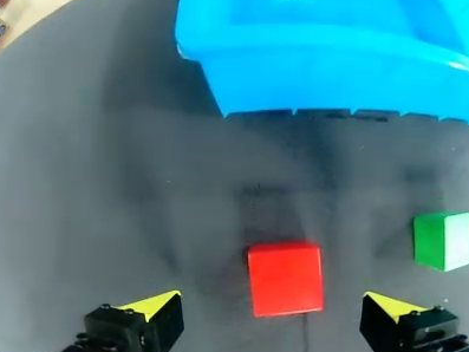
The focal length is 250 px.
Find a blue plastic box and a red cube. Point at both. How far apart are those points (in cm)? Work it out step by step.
Blue plastic box: at (354, 82), depth ≈ 9.2 cm
Red cube: at (284, 279), depth ≈ 9.9 cm
Offset in the image plane ≈ 8.8 cm
Depth offset = 9.9 - 9.2 = 0.7 cm
Straight-line distance = √(offset in the image plane² + depth offset²) = √(8.8² + 0.7²) = 8.8 cm
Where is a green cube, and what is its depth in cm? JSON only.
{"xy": [445, 241], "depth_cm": 10.2}
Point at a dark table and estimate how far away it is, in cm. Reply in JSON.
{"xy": [60, 188], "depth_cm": 11.9}
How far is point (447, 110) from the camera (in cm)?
11.7
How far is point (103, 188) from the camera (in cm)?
12.1
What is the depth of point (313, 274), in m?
0.100
